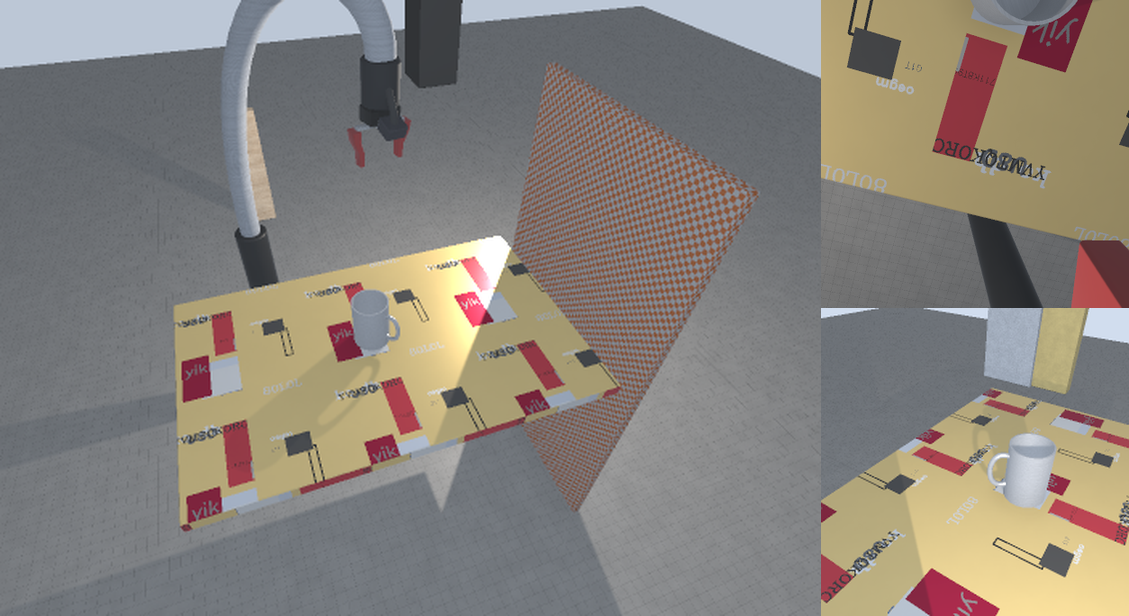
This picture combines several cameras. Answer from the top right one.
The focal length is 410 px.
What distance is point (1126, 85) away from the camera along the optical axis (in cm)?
48.0

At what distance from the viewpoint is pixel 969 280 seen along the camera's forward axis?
1312mm

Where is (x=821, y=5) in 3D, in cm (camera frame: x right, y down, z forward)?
(-15.7, -15.1, 41.2)

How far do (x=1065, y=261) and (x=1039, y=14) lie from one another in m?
1.085

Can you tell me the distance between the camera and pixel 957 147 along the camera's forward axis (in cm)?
47.6

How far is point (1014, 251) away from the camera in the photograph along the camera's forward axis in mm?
849

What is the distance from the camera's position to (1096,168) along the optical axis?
19.95 inches

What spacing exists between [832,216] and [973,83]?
886mm

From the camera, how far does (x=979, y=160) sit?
484 mm

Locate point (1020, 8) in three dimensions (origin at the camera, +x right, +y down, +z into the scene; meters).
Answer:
(0.047, -0.151, 0.435)

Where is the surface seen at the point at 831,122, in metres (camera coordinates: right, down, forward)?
(-0.161, -0.036, 0.448)

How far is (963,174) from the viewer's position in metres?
0.487

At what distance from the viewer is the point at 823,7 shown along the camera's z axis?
0.413 metres

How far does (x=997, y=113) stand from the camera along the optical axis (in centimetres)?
47.0

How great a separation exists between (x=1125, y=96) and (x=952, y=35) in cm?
21.1
